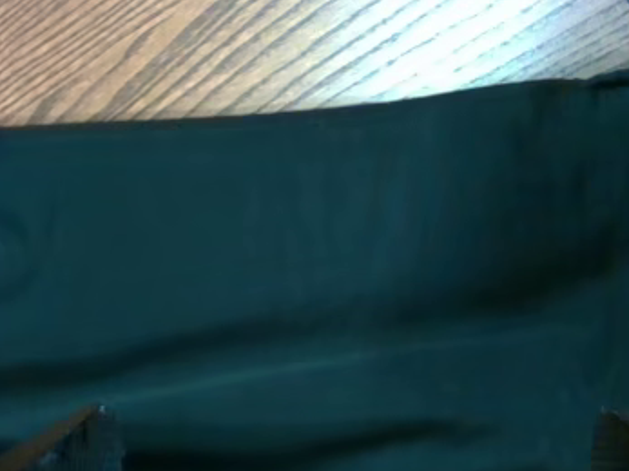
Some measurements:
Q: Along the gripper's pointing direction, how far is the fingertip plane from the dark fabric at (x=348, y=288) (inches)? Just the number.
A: 7.8
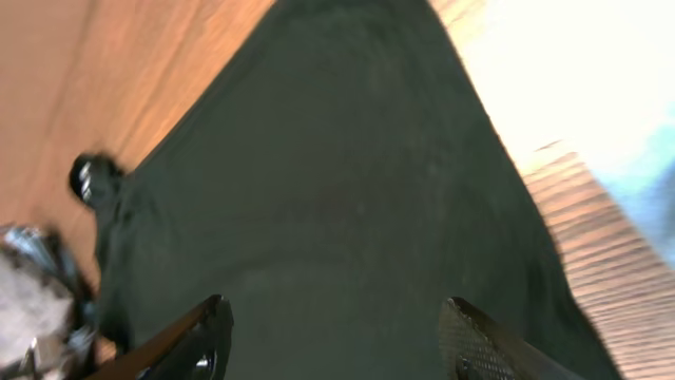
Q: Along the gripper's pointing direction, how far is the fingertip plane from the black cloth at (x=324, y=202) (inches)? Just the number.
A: 6.3
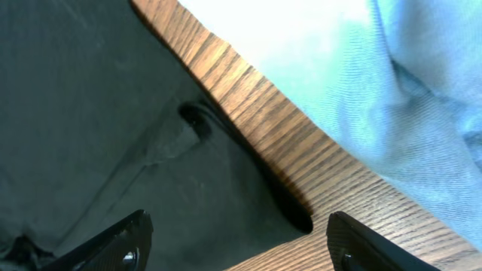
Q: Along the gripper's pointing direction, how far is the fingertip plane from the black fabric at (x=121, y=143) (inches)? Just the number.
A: 4.1
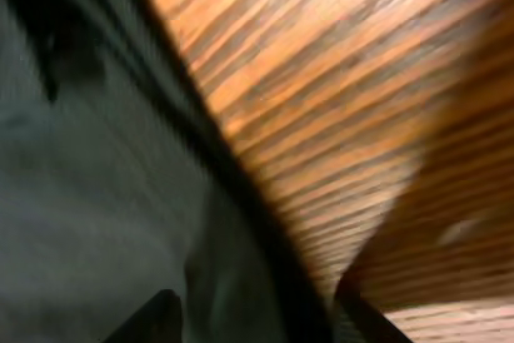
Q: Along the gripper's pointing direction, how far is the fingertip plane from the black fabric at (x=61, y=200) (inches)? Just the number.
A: 0.9
